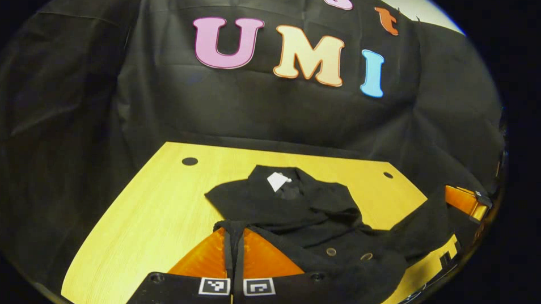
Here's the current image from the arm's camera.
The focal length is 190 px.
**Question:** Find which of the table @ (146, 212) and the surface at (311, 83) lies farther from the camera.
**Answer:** The surface at (311, 83).

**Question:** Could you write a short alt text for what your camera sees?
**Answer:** A fisheye view of a robot gripper reaching over a dark garment, with colorful letters on a black cloth behind it.

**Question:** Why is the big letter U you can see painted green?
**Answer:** The big letter U isn't green; it's pinkish-purple.

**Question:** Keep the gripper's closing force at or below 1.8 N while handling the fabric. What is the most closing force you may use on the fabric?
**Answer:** I may use at most 1.8 N of closing force.

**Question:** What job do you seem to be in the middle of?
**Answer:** I seem to be handling a dark piece of clothing, perhaps to fold or straighten it.

